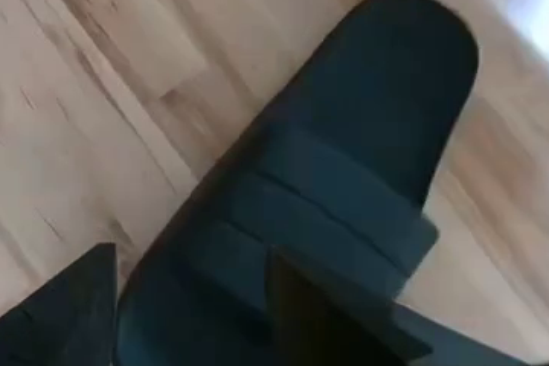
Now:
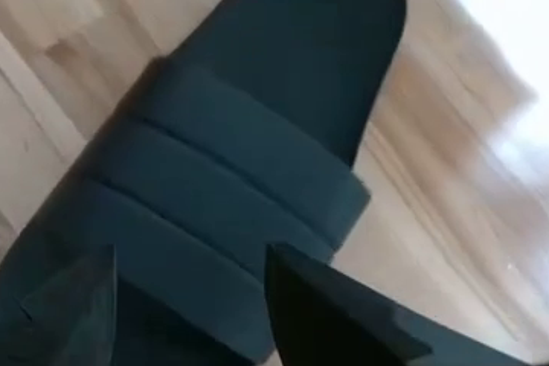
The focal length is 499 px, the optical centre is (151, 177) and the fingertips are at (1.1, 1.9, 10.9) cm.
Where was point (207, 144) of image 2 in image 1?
[298, 184]
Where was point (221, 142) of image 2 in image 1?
[311, 184]
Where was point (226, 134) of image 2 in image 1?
[315, 177]
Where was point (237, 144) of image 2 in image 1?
[324, 186]
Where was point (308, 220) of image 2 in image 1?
[385, 254]
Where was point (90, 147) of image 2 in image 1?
[202, 185]
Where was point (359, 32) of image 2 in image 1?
[434, 81]
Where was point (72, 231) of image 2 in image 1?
[196, 257]
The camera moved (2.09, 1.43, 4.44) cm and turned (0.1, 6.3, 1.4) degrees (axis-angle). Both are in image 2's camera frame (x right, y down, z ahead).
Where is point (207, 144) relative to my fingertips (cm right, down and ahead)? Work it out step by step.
Match in image 1: (298, 184)
Lens distortion: small
With the camera's turn undone = (298, 184) rotated by (-0.1, -6.3, -1.4) degrees = (240, 182)
Disparity in y = 182 − 144 = 38 px
Pixels from centre = 182 − 177 = 5 px
Depth = (focal length × move down − pixels from centre × move ahead) / disparity = (499 × 1.43 − 5 × 4.44) / 38 = (713.57 − 22.2) / 38 = 691.37 / 38 = 18.2 cm
Right of the camera = (x − centre x) × depth / focal length = (207 − 151) × 18.2 / 499 = 2.0 cm
Down from the camera = (y − centre y) × depth / focal length = (144 − 177) × 18.2 / 499 = -1.2 cm
Offset = (right, down, depth) − fingertips = (2.0, -1.2, 18.2) − (1.1, 1.9, 10.9) = (0.9, -3.1, 7.3) cm
Between the fingers? no
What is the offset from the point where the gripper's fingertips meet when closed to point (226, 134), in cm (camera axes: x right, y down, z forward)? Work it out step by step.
Match in image 1: (315, 177)
Lens distortion: small
With the camera's turn undone = (315, 177) rotated by (-0.1, -6.3, -1.4) degrees = (256, 175)
Disparity in y = 175 − 134 = 41 px
Pixels from centre = 175 − 177 = -2 px
Depth = (focal length × move down − pixels from centre × move ahead) / disparity = (499 × 1.43 − (-2) × 4.44) / 41 = (713.57 − (-8.88)) / 41 = 722.45 / 41 = 17.6 cm
Right of the camera = (x − centre x) × depth / focal length = (226 − 151) × 17.6 / 499 = 2.6 cm
Down from the camera = (y − centre y) × depth / focal length = (134 − 177) × 17.6 / 499 = -1.5 cm
Offset = (right, down, depth) − fingertips = (2.6, -1.5, 17.6) − (1.1, 1.9, 10.9) = (1.5, -3.4, 6.7) cm
Between the fingers? no
